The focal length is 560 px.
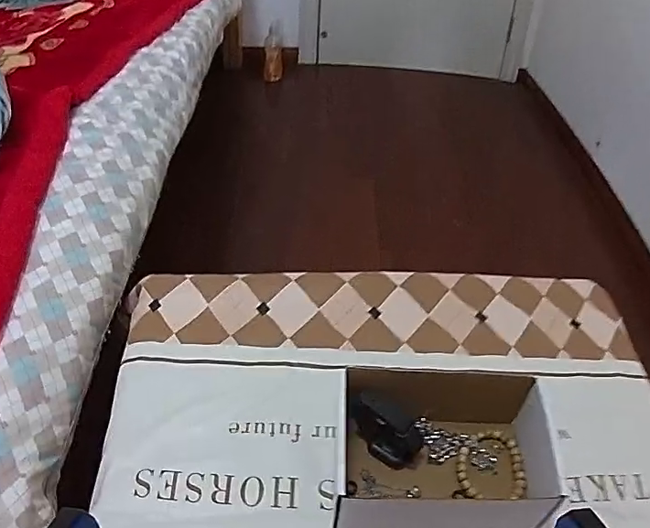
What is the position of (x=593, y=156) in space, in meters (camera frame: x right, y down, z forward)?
(0.882, -0.384, 1.698)

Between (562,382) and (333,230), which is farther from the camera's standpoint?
(333,230)

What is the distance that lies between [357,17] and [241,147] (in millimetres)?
861

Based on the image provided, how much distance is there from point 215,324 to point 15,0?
167.5cm

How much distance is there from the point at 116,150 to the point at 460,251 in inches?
35.43

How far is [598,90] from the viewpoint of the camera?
1638 mm

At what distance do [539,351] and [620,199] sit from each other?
1.183 metres

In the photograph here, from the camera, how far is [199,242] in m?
1.380

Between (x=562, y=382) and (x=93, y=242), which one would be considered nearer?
(x=562, y=382)

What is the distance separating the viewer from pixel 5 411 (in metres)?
0.462

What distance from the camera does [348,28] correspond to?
2183mm

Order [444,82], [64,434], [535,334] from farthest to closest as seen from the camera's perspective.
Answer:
[444,82]
[535,334]
[64,434]

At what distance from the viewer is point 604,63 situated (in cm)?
159.1

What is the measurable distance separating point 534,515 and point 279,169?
4.484 feet

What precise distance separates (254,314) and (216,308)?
4.3cm

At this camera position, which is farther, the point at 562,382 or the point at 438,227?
the point at 438,227

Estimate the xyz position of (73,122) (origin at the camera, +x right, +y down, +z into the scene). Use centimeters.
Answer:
(-41.0, -24.6, 84.7)

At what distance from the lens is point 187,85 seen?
1107mm

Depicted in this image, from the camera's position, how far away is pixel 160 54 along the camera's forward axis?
3.652 ft

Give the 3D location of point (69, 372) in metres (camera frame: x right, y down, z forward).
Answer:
(-0.273, 0.109, 0.546)

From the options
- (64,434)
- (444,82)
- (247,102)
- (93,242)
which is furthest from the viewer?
(444,82)

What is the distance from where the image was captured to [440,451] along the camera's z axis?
479mm

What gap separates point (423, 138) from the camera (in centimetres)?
183.4
